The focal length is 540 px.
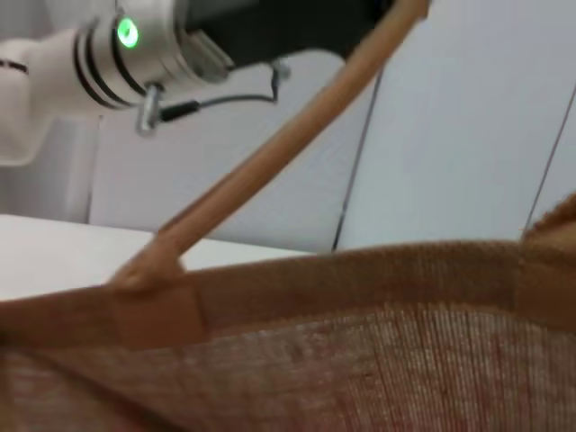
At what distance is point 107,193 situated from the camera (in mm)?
838

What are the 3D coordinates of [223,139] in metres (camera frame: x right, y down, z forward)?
(-0.109, -0.120, 0.846)

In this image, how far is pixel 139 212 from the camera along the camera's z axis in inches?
33.74

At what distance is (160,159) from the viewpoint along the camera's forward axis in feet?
2.742

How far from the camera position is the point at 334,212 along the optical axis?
2.909ft

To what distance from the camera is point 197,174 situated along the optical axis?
85.8 centimetres

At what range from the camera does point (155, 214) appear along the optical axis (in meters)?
0.865

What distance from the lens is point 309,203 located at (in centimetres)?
87.7

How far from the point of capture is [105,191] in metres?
0.837

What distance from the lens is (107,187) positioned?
2.740 ft
